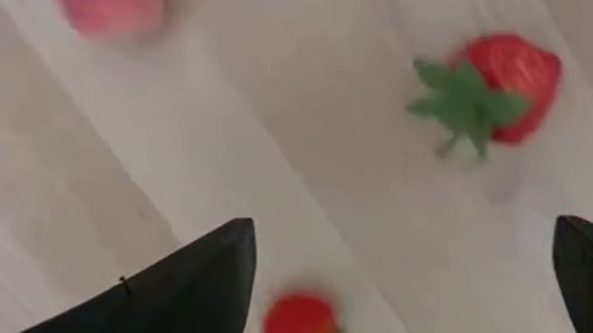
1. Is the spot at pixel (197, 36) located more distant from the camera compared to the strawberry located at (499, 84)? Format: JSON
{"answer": true}
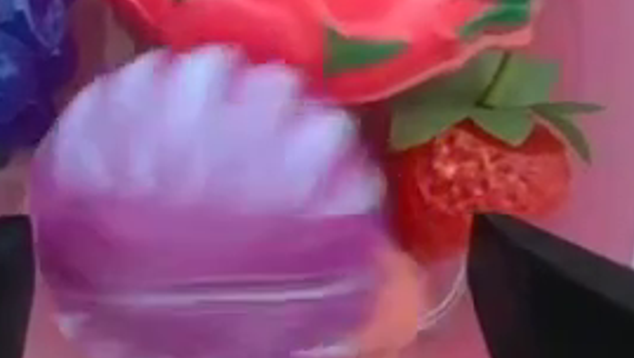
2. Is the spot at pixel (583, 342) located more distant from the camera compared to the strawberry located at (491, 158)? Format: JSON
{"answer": false}
